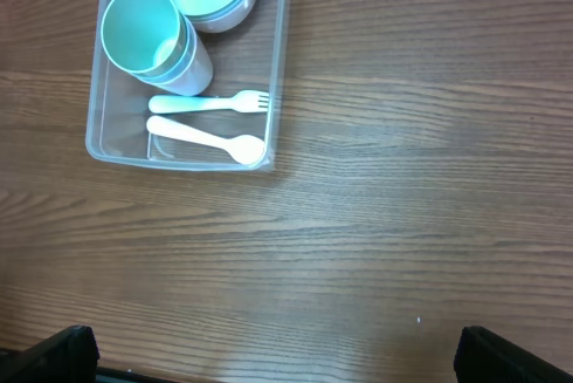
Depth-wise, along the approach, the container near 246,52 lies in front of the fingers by 0.410 metres.
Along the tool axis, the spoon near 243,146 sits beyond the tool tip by 0.345 metres.
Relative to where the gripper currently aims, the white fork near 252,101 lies 0.023 metres to the left and 0.005 metres up.
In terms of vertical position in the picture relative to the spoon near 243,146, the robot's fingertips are further down.
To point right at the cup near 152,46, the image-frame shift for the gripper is up.
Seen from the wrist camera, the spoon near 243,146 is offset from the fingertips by 0.032 metres to the left.
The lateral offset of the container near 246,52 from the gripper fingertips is 0.031 metres to the left.
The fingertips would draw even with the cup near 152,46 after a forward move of 0.347 metres.
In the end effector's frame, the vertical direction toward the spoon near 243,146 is down.
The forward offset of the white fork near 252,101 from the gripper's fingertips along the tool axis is 0.364 metres.
